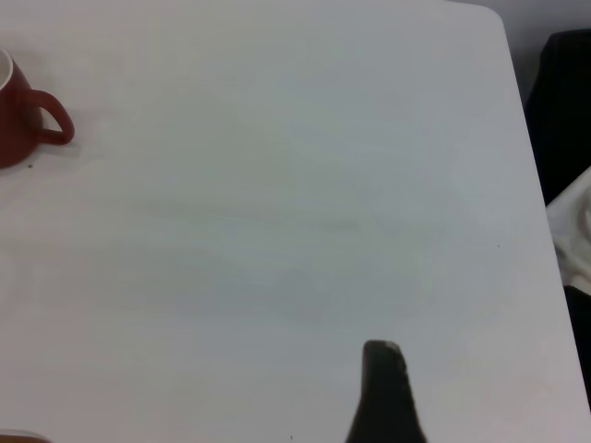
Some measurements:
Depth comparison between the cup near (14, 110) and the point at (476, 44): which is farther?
point at (476, 44)

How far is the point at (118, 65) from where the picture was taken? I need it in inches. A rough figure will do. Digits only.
23

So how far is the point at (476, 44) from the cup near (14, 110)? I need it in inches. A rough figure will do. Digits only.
20

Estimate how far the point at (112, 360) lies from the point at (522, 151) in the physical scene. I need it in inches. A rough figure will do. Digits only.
18

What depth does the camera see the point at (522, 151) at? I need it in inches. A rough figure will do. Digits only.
23

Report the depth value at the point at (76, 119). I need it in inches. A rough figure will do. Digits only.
22

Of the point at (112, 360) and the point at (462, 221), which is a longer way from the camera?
point at (462, 221)

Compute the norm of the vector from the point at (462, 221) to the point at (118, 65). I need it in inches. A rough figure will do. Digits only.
15

